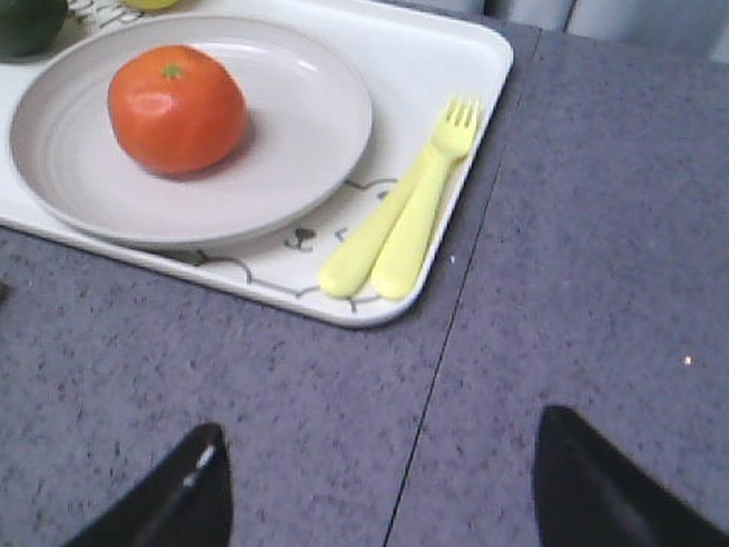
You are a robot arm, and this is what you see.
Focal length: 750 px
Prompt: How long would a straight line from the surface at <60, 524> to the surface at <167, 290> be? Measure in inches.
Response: 4.8 inches

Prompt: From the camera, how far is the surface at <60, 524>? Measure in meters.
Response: 0.300 meters

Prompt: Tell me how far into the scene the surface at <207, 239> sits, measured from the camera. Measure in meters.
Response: 0.375 meters

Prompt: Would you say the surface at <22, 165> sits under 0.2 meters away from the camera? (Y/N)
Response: N

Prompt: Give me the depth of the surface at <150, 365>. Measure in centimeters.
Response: 34.9 centimeters

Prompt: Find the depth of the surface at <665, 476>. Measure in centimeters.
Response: 31.0 centimeters

